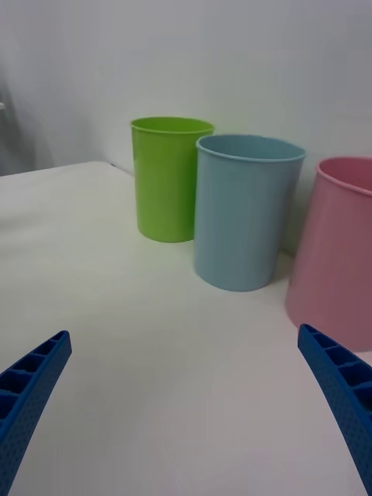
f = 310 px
For it to be horizontally centred in the picture, the light blue bin @ (243, 198) would have to travel to the left.
Shifting the pink bin @ (331, 281) onto where the light blue bin @ (243, 198) is means going, along the camera's axes, 10 centimetres to the left, 11 centimetres up and 5 centimetres forward.
